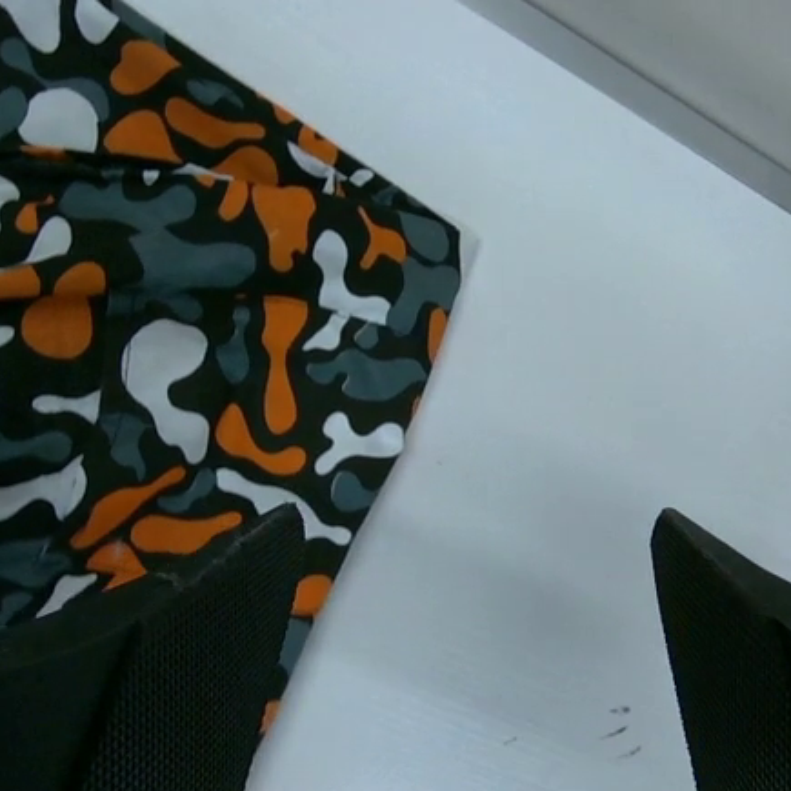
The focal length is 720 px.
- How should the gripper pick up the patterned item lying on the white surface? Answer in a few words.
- Pinch an edge or fold
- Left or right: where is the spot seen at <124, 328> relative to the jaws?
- Left.
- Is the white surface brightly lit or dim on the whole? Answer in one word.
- Bright
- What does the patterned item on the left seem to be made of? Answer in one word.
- fabric
